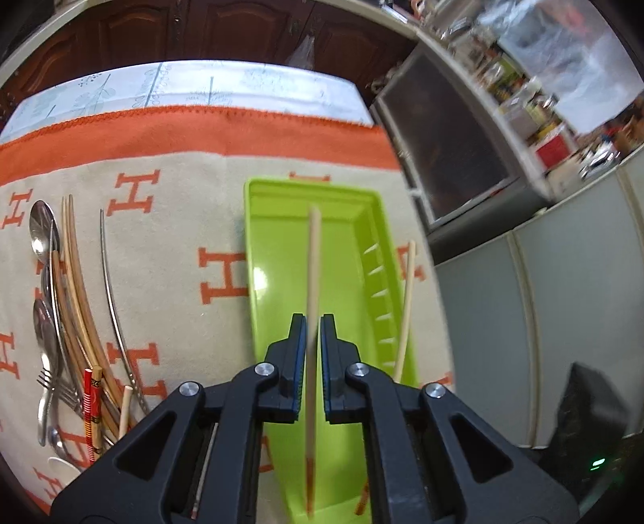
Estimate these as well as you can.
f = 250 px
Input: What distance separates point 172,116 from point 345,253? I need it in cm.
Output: 24 cm
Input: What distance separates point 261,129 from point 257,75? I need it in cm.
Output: 13 cm
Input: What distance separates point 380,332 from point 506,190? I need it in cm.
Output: 48 cm
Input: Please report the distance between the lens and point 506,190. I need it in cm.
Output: 42 cm
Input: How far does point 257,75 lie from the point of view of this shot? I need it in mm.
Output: 286 mm
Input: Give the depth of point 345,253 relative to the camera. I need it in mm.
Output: 225 mm
